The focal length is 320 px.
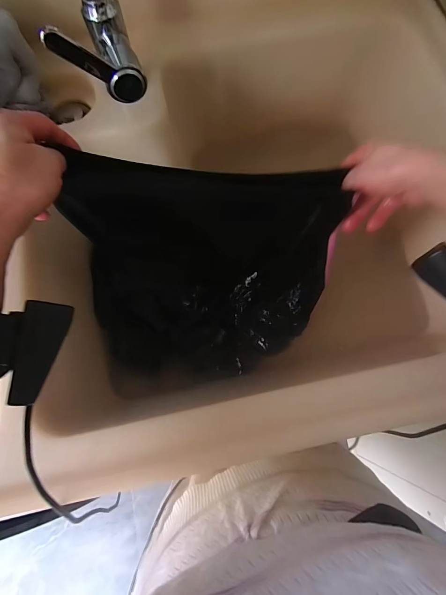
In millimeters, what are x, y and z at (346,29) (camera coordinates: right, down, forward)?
(184, -398, 467)

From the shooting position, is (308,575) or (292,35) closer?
(308,575)

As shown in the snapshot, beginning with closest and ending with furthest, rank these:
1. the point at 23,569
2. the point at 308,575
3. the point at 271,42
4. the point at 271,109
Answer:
the point at 308,575, the point at 271,42, the point at 271,109, the point at 23,569

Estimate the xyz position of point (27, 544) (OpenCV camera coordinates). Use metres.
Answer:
(-0.621, 0.787, 1.004)

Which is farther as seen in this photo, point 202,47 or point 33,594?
point 33,594

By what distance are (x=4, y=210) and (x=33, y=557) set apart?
4.274 ft

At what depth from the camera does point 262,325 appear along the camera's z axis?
481mm

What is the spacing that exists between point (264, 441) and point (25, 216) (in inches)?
11.70

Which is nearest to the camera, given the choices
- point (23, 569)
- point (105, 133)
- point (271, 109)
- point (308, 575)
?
point (308, 575)

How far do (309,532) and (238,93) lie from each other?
0.555 meters

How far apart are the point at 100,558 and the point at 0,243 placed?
1.209 metres

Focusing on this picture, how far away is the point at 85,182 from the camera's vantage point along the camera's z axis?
0.279m

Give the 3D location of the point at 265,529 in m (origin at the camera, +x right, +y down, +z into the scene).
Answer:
(0.039, 0.209, 0.284)

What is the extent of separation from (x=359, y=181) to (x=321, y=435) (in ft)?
0.856

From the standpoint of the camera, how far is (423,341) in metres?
0.487

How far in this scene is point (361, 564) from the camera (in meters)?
0.173

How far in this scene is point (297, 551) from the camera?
201mm

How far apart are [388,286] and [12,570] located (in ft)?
4.543

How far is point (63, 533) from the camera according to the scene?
3.380ft

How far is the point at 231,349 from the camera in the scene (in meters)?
0.474

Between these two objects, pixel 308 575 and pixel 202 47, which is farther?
pixel 202 47

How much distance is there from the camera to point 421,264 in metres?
0.271

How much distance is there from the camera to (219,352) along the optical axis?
18.66 inches
